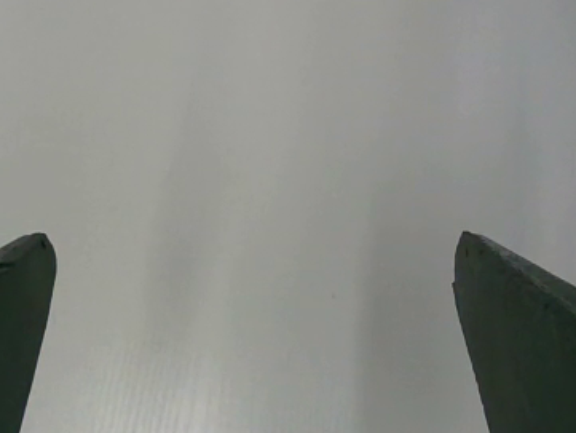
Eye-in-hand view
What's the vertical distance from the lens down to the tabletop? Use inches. ~10.8 inches
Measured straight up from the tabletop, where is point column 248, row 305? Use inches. ~0.0 inches
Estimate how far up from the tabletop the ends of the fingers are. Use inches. ~5.2 inches
